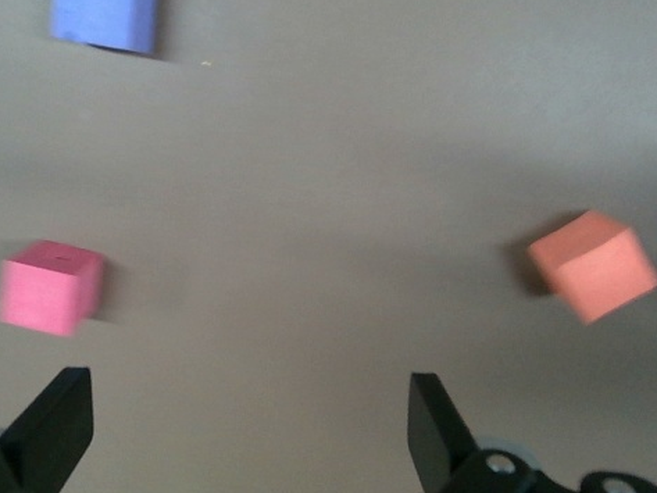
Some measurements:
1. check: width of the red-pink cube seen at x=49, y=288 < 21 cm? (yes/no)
yes
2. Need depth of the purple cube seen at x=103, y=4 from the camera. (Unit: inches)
16.0 in
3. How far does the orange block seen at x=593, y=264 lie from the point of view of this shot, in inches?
17.0 in
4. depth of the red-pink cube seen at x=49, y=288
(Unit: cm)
46.0 cm
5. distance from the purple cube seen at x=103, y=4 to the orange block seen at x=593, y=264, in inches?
17.2 in
